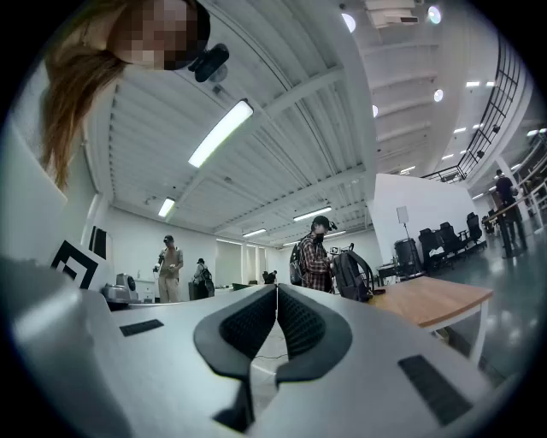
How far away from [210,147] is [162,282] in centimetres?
284.6

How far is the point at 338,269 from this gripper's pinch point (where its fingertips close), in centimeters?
98.6

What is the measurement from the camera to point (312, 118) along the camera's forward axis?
1588 millimetres

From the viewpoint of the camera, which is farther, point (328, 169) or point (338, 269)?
point (328, 169)

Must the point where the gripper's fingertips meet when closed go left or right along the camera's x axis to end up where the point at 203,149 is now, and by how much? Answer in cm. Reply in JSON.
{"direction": "left", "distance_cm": 98.0}

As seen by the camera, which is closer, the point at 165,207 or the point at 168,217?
the point at 165,207

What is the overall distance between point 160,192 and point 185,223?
191.1 centimetres

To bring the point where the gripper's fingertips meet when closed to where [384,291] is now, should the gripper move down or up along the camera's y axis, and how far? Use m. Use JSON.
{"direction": "down", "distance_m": 0.593}

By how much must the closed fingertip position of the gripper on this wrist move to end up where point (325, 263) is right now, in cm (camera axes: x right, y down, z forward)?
(42.1, 31.2, 93.7)

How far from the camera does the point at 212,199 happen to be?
323.9cm

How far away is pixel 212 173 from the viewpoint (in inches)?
94.33

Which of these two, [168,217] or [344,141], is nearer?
[344,141]

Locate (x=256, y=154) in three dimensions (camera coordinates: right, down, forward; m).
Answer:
(-0.356, -1.169, 2.131)

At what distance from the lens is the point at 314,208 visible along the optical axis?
13.719 feet

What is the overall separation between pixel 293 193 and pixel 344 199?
1.761 metres

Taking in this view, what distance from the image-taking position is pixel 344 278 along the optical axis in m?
0.858

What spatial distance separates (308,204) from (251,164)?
89.68 inches

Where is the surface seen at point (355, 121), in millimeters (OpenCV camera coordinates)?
(1191, -1500, 1486)

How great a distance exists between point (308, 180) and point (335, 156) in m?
0.834

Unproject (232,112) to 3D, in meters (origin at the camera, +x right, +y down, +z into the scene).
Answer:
(-0.487, -1.173, 1.125)

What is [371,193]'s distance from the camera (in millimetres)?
3096

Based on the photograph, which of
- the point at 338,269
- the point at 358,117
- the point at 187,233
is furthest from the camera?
the point at 187,233

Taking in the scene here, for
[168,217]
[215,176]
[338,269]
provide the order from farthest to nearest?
[168,217] > [215,176] > [338,269]

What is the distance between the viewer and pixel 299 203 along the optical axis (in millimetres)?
3824

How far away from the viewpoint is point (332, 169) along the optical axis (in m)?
2.560

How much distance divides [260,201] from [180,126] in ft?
8.275

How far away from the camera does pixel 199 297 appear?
3.518m
